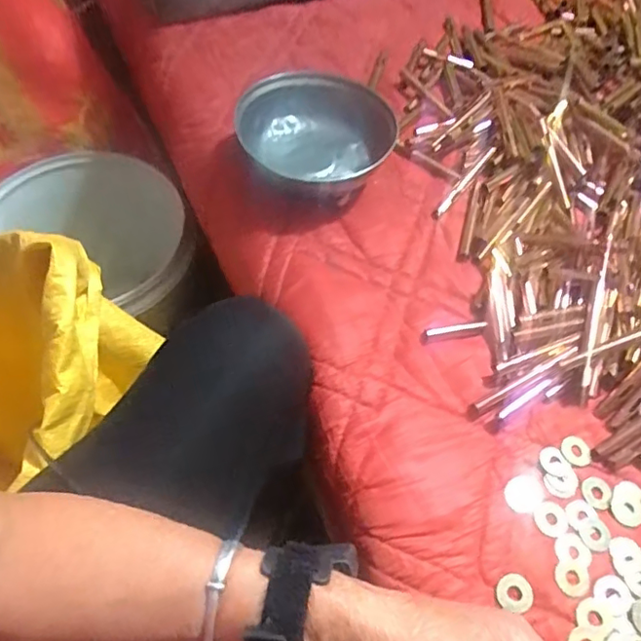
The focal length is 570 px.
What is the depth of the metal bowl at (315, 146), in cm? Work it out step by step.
Edge pixels: (234, 131), (398, 131)
Physical span ~ 14.8 cm
Span in the image = 398 - 234 = 164 px
Depth = focal length * physical span / span in the image = 570 * 14.8 / 164 = 51.4 cm
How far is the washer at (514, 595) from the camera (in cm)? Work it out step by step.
Edge pixels: (514, 573), (514, 612)
Physical span ~ 2.4 cm
Span in the image = 612 - 573 = 39 px
Depth = focal length * physical span / span in the image = 570 * 2.4 / 39 = 35.1 cm
